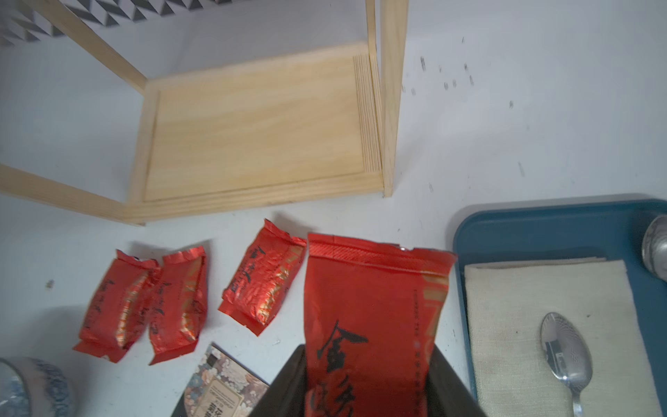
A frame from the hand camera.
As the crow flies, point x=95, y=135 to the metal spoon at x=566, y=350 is 0.585 m.
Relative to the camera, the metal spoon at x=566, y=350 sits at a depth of 0.200 m.
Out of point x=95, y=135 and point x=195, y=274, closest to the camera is point x=195, y=274.
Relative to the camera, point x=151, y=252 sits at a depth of 0.272 m.
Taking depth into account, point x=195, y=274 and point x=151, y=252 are 0.076 m apart.
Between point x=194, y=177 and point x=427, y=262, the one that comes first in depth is point x=427, y=262.
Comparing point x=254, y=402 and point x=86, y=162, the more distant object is point x=86, y=162.
